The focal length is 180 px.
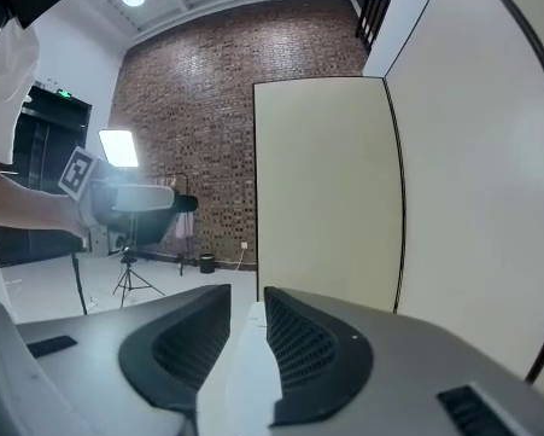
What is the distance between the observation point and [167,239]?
9.140 feet

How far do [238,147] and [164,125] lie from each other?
1.53 meters

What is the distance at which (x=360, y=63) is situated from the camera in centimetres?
221.2

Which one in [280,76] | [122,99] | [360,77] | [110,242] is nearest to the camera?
[110,242]

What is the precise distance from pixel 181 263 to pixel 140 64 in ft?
14.55

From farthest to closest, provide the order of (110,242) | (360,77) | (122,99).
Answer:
(122,99) > (360,77) > (110,242)

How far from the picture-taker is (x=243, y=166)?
2.58 m

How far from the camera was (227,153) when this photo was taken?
2587 mm

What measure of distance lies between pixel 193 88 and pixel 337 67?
2.46 m

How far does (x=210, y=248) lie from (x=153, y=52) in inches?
175.34

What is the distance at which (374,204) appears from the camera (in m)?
0.98

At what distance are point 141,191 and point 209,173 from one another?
8.766 feet

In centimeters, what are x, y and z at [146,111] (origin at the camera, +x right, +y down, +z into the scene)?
(-240.3, -203.6, 267.3)

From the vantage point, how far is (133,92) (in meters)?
2.68

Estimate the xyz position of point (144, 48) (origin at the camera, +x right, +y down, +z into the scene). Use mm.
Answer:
(-2938, -3979, 2590)

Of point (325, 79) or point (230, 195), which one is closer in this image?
point (325, 79)

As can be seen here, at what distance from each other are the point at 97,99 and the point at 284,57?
3.99 m

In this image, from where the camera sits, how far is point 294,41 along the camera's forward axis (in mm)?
2308

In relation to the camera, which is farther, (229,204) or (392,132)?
(229,204)

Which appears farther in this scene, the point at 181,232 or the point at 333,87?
the point at 181,232

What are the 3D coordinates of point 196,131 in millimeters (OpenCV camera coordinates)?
(-1230, -1419, 2611)

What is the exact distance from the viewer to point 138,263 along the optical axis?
8.472 ft

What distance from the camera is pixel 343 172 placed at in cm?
98.9
